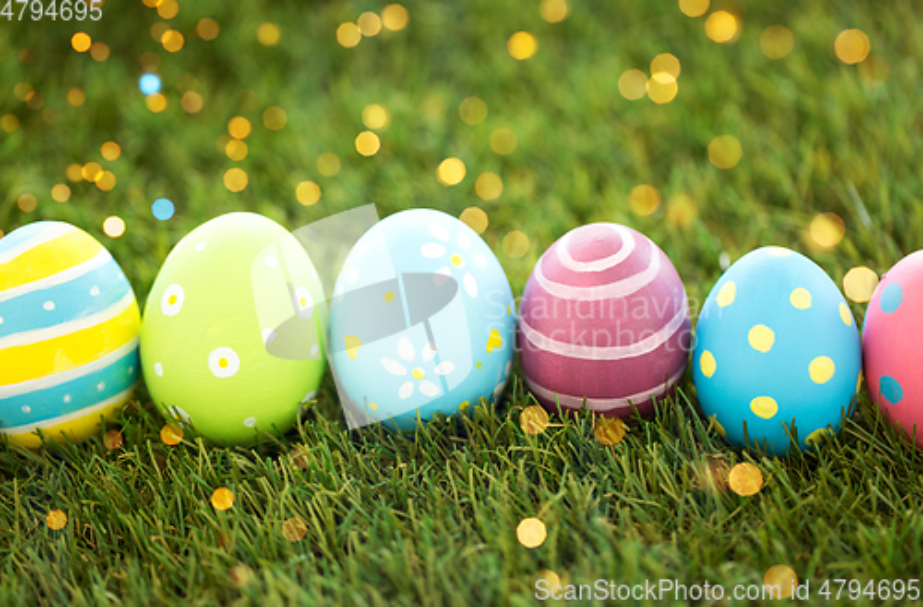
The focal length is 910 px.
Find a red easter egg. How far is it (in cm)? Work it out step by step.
Pixel: (604, 321)
Edge pixels: (599, 412), (610, 224)
Apparent size = sqrt((610 - 599)^2 + (412 - 224)^2) = 188 px
Actual size ≈ 4.6 cm
Depth = focal length * actual size / apparent size = 910 * 4.6 / 188 = 22.3 cm
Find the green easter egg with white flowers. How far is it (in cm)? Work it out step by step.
Pixel: (235, 329)
Edge pixels: (222, 443), (248, 213)
Apparent size = sqrt((248 - 222)^2 + (443 - 213)^2) = 231 px
Actual size ≈ 5.7 cm
Depth = focal length * actual size / apparent size = 910 * 5.7 / 231 = 22.5 cm
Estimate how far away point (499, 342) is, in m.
0.229
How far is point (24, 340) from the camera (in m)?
0.221
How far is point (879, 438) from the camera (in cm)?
22.0
